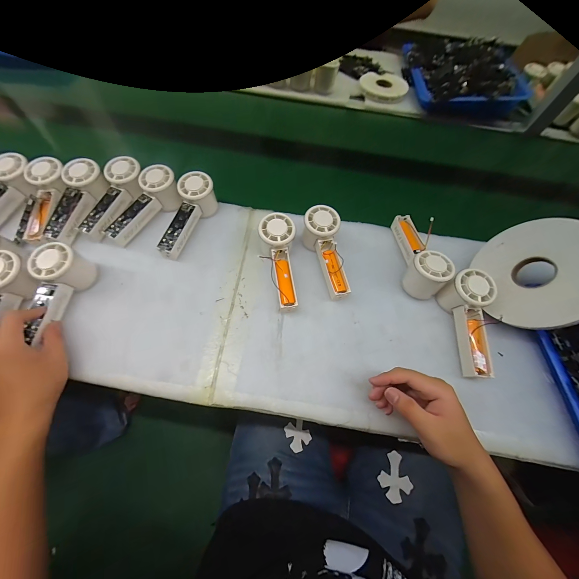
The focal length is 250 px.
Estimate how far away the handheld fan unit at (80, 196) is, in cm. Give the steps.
Opposite edges: (90, 159), (65, 243)
Real span ≈ 14.8 cm
Apparent span = √((90 - 65)² + (243 - 159)²) = 88 px
Distance = focal length · real span / apparent span = 250 · 14.8 / 88 = 42.0 cm
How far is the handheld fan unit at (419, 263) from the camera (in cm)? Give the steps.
Opposite edges: (392, 222), (442, 288)
Real span ≈ 13.6 cm
Apparent span = √((442 - 392)² + (288 - 222)²) = 83 px
Distance = focal length · real span / apparent span = 250 · 13.6 / 83 = 41.0 cm
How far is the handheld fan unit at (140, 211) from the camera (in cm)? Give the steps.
Opposite edges: (168, 166), (120, 246)
Real span ≈ 16.0 cm
Apparent span = √((168 - 120)² + (246 - 166)²) = 93 px
Distance = focal length · real span / apparent span = 250 · 16.0 / 93 = 43.0 cm
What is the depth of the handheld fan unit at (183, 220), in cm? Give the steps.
Opposite edges: (203, 172), (175, 260)
Real span ≈ 15.7 cm
Apparent span = √((203 - 175)² + (260 - 172)²) = 92 px
Distance = focal length · real span / apparent span = 250 · 15.7 / 92 = 42.7 cm
